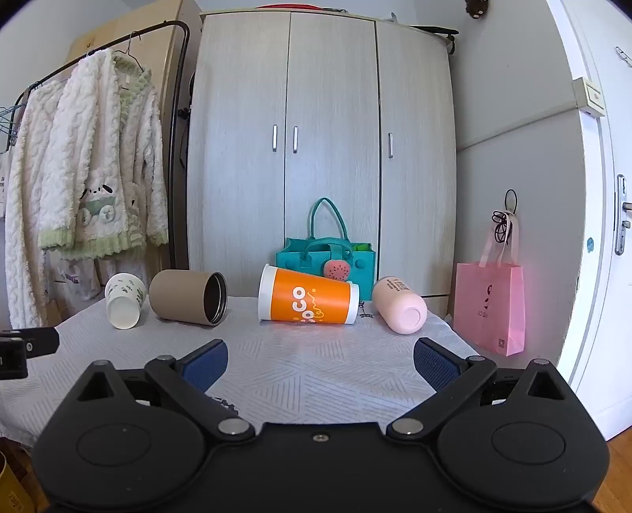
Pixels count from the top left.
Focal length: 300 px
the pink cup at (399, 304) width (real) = 5.7 cm
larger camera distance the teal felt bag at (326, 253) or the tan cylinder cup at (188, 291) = The teal felt bag
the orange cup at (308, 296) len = 13.3 cm
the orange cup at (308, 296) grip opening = 6.5 cm
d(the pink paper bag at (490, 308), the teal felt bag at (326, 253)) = 53.9 cm
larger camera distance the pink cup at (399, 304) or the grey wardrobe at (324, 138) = The grey wardrobe
